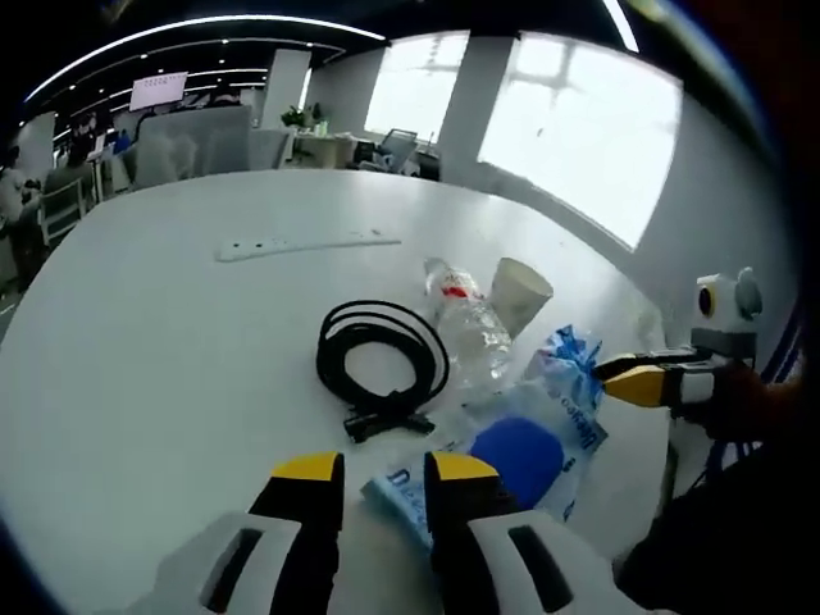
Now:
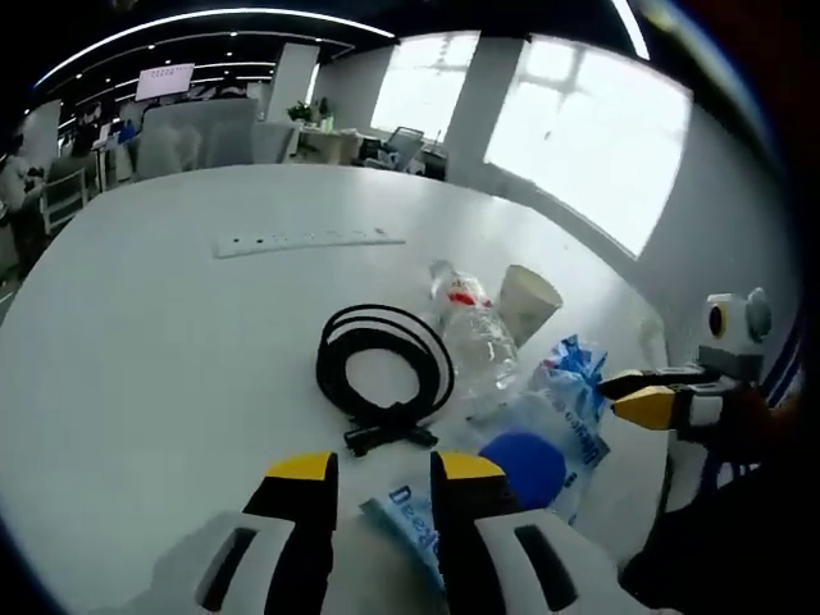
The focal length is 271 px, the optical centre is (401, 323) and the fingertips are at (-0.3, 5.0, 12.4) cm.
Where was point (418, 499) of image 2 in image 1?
[416, 482]
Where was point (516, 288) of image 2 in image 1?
[508, 281]
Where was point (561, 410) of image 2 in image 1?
[557, 397]
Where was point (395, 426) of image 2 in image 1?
[392, 414]
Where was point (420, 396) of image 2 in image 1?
[417, 385]
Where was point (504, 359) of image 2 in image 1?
[497, 347]
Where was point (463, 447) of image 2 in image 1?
[458, 437]
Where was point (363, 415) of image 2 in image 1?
[362, 404]
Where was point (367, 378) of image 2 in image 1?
[366, 370]
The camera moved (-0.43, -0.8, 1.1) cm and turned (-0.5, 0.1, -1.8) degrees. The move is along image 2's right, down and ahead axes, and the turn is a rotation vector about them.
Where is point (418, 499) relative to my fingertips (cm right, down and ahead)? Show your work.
Match in image 1: (416, 482)
Lens distortion: too large to triangulate
Depth by eye: about 14.7 cm
Right of the camera: about 1.1 cm
Down from the camera: about 11.2 cm
From the fingertips = (right, down, depth) - fingertips = (1.1, 11.2, 14.7) - (-0.3, 5.0, 12.4) = (1.4, 6.2, 2.3) cm
If I closed now, would that point be between the fingertips? no
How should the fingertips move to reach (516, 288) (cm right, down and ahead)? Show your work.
Match in image 1: (508, 281)
Lens distortion: small
Corrected for the turn = (508, 281) rotated by (0.5, -0.1, 1.8) degrees = (509, 282)
Shift in x = 509 - 516 = -7 px, too small to triangulate
Depth by eye: about 25.0 cm
Right of the camera: about 11.4 cm
Down from the camera: about -3.4 cm
From the fingertips = (right, down, depth) - fingertips = (11.4, -3.4, 25.0) - (-0.3, 5.0, 12.4) = (11.7, -8.4, 12.6) cm
If I closed now, would that point be between the fingertips? no
